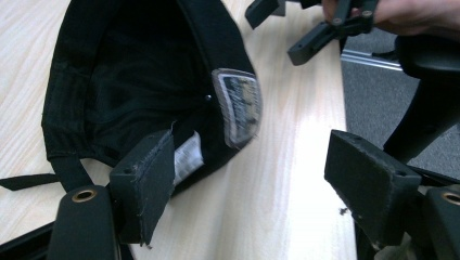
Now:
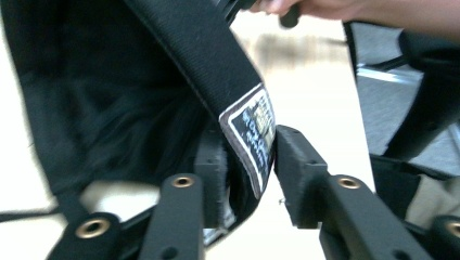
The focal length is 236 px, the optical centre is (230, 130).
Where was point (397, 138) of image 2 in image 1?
[395, 139]
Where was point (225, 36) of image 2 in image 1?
moved
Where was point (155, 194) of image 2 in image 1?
hidden
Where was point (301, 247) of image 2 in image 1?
out of view
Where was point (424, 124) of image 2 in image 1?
[423, 127]
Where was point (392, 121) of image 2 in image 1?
[398, 113]
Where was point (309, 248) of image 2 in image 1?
out of view
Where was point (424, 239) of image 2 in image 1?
on the gripper
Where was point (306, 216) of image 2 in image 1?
on the gripper
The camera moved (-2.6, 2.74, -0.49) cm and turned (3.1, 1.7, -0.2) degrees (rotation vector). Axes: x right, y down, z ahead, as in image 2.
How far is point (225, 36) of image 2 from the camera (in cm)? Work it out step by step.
In image 1: it moved, so can't triangulate
Depth by eye ~ 8.2 cm
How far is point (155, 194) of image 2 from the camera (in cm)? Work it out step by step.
In image 1: hidden, so can't triangulate
Depth by eye ~ 18.6 cm
